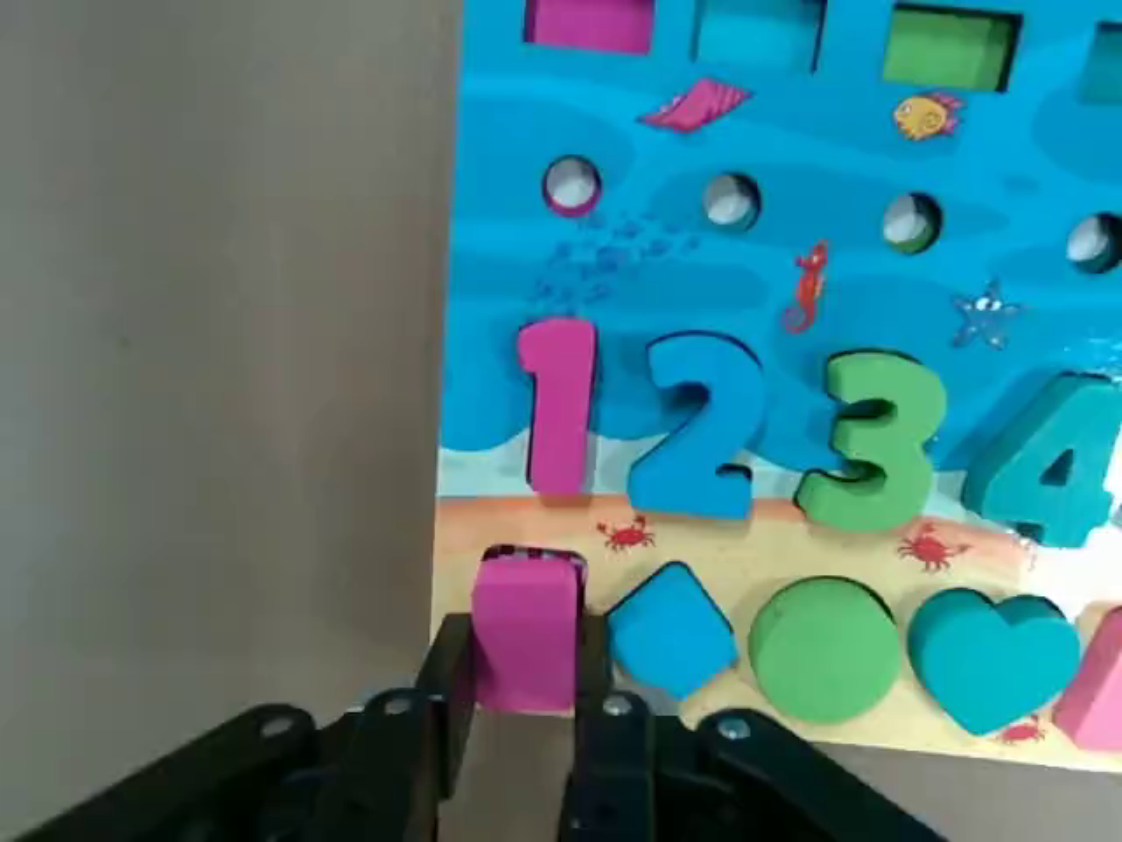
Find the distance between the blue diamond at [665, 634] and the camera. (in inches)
5.9 in.

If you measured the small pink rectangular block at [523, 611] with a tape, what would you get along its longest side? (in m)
0.036 m.

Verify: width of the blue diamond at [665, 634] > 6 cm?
No.

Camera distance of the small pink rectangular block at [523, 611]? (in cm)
14.2 cm.

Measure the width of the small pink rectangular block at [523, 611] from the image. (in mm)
22 mm.

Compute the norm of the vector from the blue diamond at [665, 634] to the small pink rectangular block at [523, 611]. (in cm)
3.3 cm.

